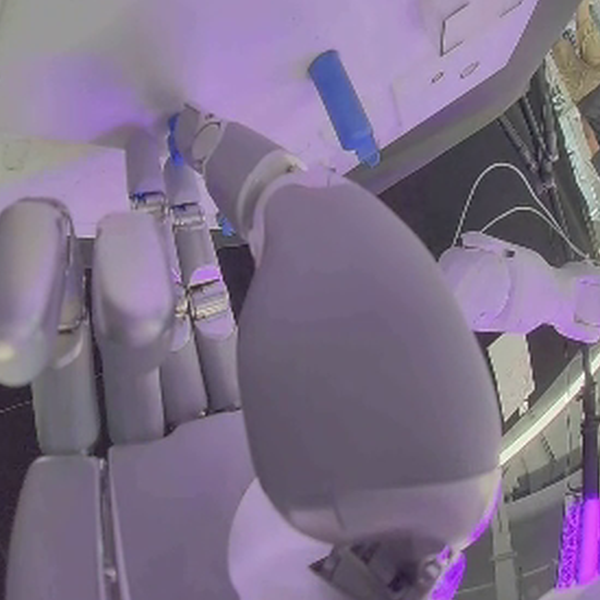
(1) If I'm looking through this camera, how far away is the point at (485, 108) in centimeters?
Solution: 45.2 cm.
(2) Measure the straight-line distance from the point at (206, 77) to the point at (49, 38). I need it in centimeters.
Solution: 6.6 cm.
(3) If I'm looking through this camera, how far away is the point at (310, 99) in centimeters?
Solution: 16.5 cm.
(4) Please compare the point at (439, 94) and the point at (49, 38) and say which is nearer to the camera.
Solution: The point at (49, 38).
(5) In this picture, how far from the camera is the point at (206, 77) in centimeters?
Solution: 10.5 cm.
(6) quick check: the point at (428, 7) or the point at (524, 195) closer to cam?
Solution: The point at (428, 7).
